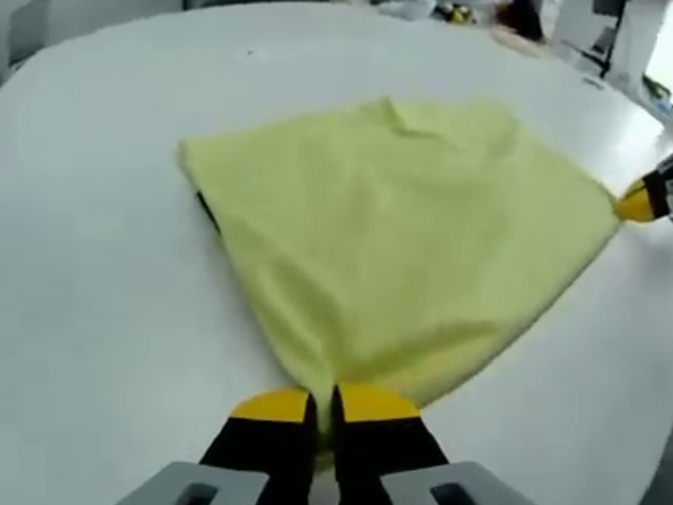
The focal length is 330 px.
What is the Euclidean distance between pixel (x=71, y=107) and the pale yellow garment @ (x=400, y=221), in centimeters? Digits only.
38.2
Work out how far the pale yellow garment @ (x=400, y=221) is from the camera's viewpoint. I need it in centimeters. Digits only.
18.7
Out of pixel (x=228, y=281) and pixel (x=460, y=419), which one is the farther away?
pixel (x=228, y=281)
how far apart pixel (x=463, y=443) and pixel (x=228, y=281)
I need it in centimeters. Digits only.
13.2
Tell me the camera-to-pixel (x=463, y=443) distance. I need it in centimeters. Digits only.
11.7
